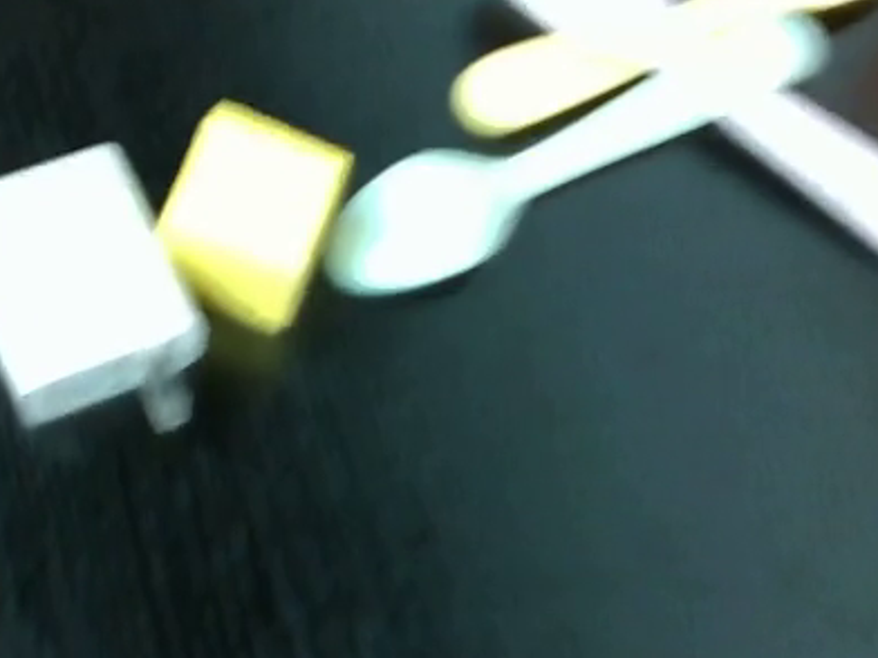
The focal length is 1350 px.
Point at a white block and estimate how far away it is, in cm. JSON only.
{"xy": [83, 312], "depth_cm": 32.8}
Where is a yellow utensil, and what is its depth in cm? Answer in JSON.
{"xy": [545, 77], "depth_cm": 39.4}
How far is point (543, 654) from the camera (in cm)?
35.5
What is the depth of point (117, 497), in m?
0.344
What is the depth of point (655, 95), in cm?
39.9
